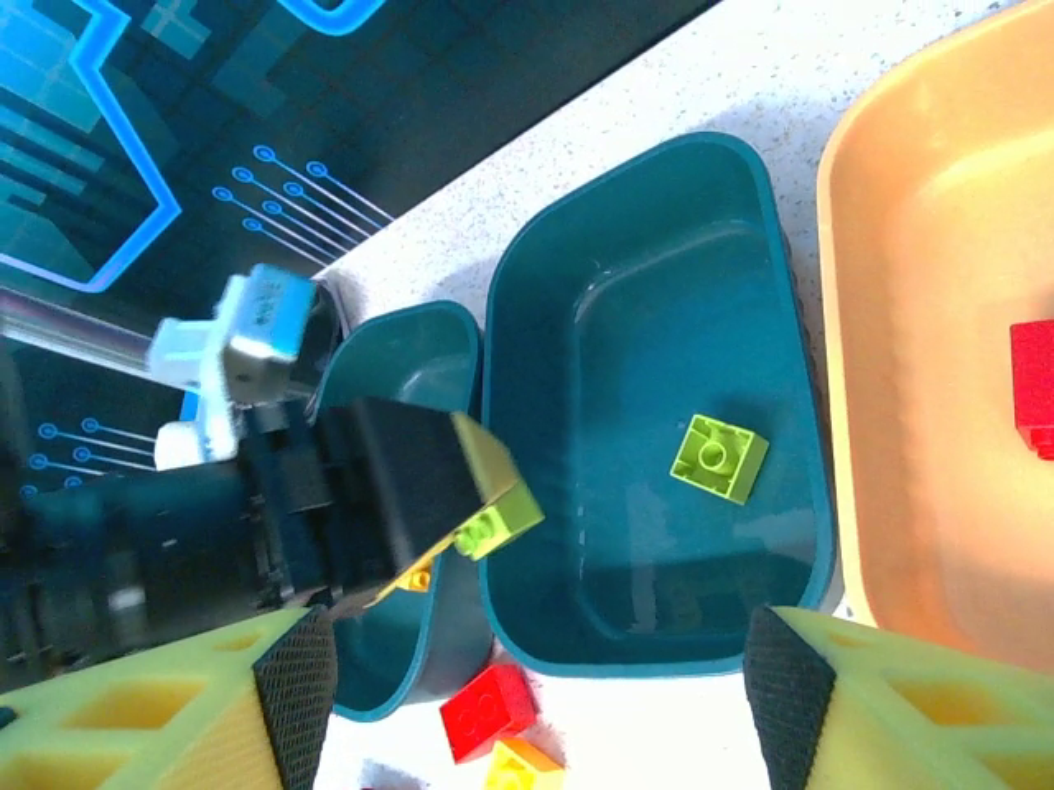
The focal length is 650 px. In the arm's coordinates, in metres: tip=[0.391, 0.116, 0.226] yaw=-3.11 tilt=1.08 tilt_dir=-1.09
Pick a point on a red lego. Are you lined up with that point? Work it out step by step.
Red lego: pixel (489, 708)
Where the gripper would land if lowered vertically: (902, 682)
Gap right in the picture ≈ -0.195 m
Gap up in the picture ≈ -0.005 m
Picture right, in the arm's axes = (cos(yaw), sin(yaw)) = (cos(-3.11), sin(-3.11)) = (-1.000, -0.032)
Picture up, in the arm's axes = (-sin(yaw), cos(yaw)) = (0.032, -1.000)
Move = gap right × picture right + gap up × picture up = -0.195 × (-1.000, -0.032) + (-0.005) × (0.032, -1.000) = (0.195, 0.011) m
Target = tip + move = (0.391, 0.116) + (0.195, 0.011) = (0.586, 0.127) m
Distance to move = √(0.195² + 0.011²) = 0.195 m
Lined up (within 0.02 m)? 0.195 ≥ 0.02, so no
